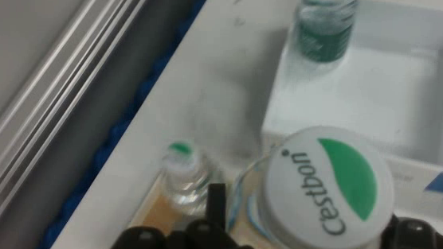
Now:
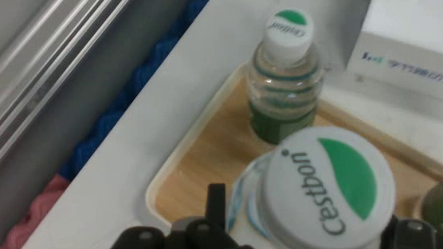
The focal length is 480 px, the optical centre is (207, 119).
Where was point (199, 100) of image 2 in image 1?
[141, 190]
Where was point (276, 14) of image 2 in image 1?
[166, 150]
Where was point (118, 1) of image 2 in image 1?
[71, 104]
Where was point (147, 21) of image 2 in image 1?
[100, 113]
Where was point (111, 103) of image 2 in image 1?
[75, 186]
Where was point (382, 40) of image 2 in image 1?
[280, 134]
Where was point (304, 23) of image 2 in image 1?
[186, 156]
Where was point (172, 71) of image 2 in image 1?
[117, 166]
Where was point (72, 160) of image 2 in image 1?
[42, 243]
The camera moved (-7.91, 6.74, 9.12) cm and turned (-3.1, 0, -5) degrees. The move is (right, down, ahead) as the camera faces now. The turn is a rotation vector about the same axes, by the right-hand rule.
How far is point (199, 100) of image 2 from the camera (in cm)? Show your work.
In image 1: (141, 190)
Lens distortion: small
With the camera's turn undone = (141, 190) rotated by (3.1, 0, 5) degrees = (137, 158)
Disparity in x = 137 - 199 = -62 px
Pixels from centre = 137 - 207 = -70 px
Depth = (focal length × move right - pixels from centre × move ahead) / disparity = (480 × (-7.91) - (-70) × 9.12) / (-62) = (-3796.8 - (-638.4)) / (-62) = -3158.4 / (-62) = 50.9 cm
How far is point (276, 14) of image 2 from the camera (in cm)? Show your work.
In image 1: (166, 150)
Lens distortion: small
With the camera's turn undone = (166, 150) rotated by (3.1, 0, 5) degrees = (165, 120)
Disparity in x = 165 - 276 = -111 px
Pixels from centre = 165 - 207 = -42 px
Depth = (focal length × move right - pixels from centre × move ahead) / disparity = (480 × (-7.91) - (-42) × 9.12) / (-111) = (-3796.8 - (-383.04)) / (-111) = -3413.76 / (-111) = 30.8 cm
